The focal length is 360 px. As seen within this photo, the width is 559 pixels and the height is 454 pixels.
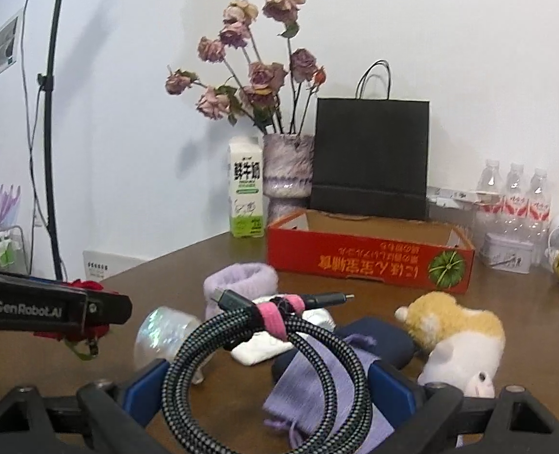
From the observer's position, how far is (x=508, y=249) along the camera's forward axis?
0.626 meters

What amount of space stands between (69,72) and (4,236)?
83.1cm

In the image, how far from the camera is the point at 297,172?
808mm

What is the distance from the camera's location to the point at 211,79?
3.226 feet

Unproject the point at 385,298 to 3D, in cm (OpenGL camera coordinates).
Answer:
(14.9, -9.6, -48.0)

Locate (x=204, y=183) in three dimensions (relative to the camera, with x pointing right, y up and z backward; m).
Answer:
(-0.221, 0.133, -1.049)

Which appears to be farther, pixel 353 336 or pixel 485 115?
pixel 485 115

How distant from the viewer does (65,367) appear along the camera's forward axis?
0.281 meters

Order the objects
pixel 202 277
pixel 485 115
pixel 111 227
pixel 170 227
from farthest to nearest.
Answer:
pixel 111 227
pixel 170 227
pixel 485 115
pixel 202 277

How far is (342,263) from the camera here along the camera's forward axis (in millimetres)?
547

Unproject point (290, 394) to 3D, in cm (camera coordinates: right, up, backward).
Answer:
(0.7, -10.6, -21.1)

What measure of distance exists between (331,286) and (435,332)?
0.235 metres

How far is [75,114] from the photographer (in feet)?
4.056

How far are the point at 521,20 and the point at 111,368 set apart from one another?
3.463 ft

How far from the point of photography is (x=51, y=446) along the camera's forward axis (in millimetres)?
48

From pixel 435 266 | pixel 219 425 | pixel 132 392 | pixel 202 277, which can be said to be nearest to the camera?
pixel 132 392

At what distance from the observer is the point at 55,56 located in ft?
4.101

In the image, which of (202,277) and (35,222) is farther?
(35,222)

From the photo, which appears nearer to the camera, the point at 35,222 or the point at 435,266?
the point at 435,266

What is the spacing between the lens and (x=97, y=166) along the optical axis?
1.219m

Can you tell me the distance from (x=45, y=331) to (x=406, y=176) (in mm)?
708

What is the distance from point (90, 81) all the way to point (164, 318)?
4.215 feet
